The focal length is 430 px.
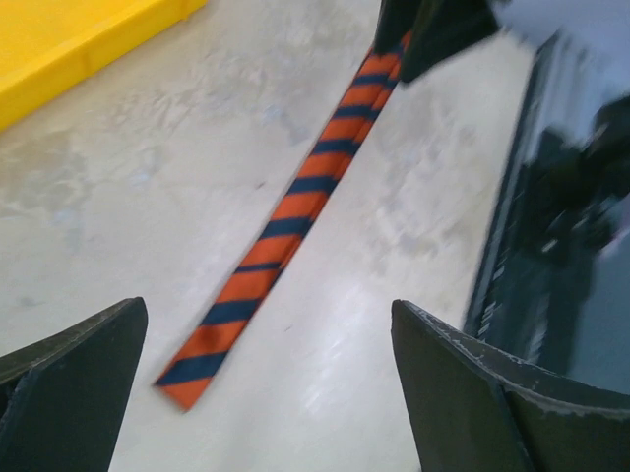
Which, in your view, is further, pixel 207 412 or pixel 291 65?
pixel 291 65

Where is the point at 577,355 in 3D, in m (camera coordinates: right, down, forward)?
(0.287, 0.131, 0.482)

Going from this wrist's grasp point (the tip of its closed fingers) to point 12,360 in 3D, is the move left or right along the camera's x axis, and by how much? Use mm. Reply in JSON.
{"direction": "left", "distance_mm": 47}

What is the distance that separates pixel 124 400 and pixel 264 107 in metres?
0.38

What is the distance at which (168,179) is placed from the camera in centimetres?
39.5

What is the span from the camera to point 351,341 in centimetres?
40.6

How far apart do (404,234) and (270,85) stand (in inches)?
8.69

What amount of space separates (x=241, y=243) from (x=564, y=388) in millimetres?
342

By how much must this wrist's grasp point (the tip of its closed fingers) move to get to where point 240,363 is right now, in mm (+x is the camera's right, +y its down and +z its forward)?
(-48, 85, 217)

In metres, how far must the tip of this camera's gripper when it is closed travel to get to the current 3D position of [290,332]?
0.25

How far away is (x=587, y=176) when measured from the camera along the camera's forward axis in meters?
0.49

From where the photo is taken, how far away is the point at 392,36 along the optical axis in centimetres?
36.7

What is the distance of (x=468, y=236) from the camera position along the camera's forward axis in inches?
19.46

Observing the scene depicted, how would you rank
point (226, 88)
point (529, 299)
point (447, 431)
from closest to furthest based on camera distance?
point (447, 431) → point (226, 88) → point (529, 299)

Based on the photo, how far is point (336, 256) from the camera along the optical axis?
429 mm

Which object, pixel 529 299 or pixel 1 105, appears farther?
pixel 529 299

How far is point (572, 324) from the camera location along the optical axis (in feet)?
1.61

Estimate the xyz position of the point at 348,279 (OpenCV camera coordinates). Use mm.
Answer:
(33, 43, 426)

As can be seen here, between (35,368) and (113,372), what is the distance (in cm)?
3.7

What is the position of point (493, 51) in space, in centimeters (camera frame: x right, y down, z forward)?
(25.4, -26.3, 62.1)

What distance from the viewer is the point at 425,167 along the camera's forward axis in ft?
1.66

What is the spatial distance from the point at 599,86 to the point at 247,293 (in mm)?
634

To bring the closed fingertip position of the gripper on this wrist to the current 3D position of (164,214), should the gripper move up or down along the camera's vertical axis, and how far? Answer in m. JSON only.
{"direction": "up", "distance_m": 0.045}

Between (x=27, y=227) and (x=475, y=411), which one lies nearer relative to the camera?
(x=475, y=411)

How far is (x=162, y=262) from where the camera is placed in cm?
36.8

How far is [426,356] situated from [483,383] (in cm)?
3.1

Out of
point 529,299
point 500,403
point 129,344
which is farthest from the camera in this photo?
point 529,299
